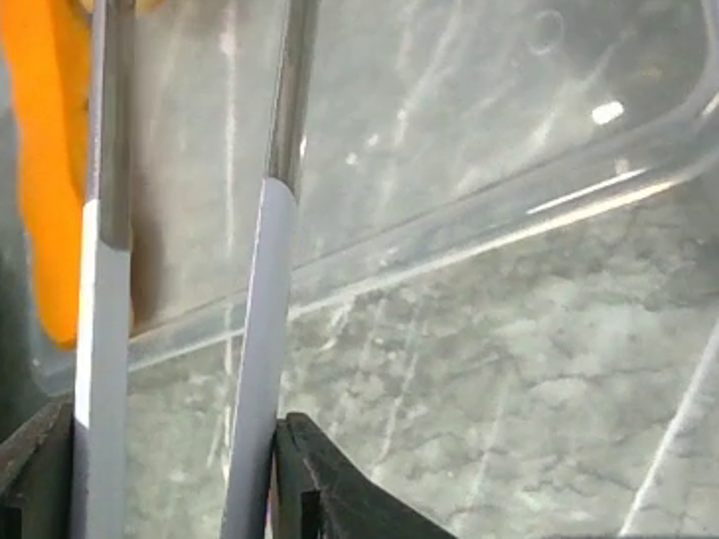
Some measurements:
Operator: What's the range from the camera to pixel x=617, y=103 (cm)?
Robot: The z-distance from the camera to pixel x=617, y=103 is 20.9 centimeters.
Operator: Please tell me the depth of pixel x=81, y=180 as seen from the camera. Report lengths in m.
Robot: The distance from the camera to pixel x=81, y=180 is 0.373 meters.
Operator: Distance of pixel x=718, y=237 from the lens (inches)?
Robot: In this image, the depth of pixel x=718, y=237 is roughly 7.5 inches.
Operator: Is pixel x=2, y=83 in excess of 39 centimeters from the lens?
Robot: yes
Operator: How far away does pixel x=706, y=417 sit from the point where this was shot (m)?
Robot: Pixel x=706, y=417 lies at roughly 0.190 meters from the camera.
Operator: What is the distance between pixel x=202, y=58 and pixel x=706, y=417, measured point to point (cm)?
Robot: A straight line from pixel x=202, y=58 to pixel x=706, y=417 would be 23.7 centimeters long.
